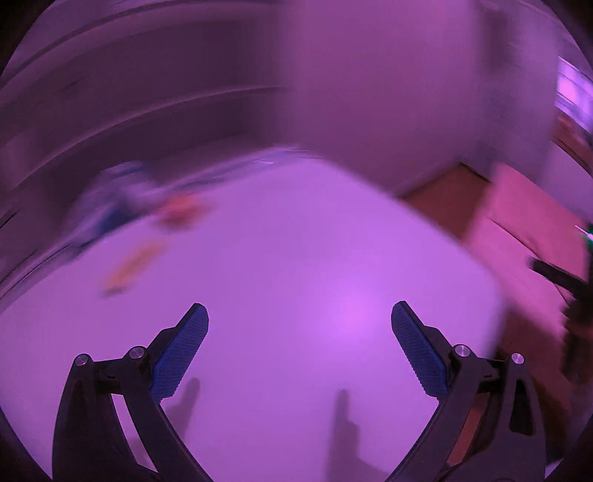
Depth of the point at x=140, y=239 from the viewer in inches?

9.2

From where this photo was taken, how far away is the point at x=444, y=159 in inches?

61.2

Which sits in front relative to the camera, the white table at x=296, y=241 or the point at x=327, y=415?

point at x=327, y=415

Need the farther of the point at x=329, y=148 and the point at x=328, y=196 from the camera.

point at x=329, y=148

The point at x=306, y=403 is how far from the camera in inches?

5.1

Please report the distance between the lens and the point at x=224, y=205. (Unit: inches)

11.1

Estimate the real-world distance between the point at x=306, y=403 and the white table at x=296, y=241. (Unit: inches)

6.2

